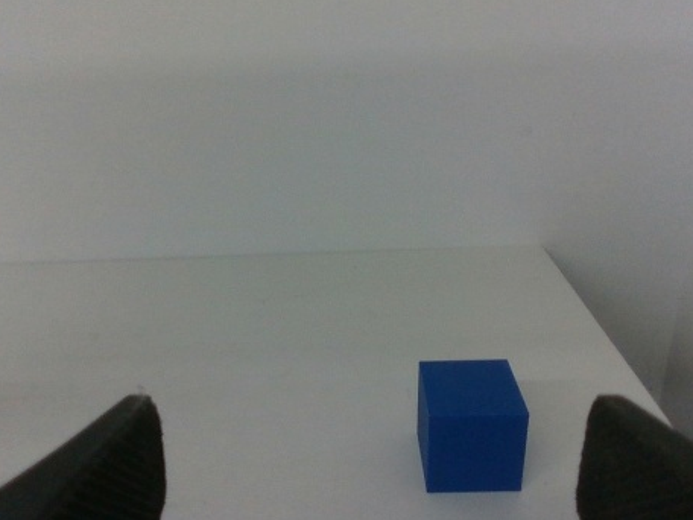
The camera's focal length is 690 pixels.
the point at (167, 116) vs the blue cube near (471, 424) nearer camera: the blue cube near (471, 424)
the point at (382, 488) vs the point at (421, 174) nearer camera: the point at (382, 488)
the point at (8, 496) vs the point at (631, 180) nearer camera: the point at (8, 496)
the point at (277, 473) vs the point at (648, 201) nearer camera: the point at (277, 473)
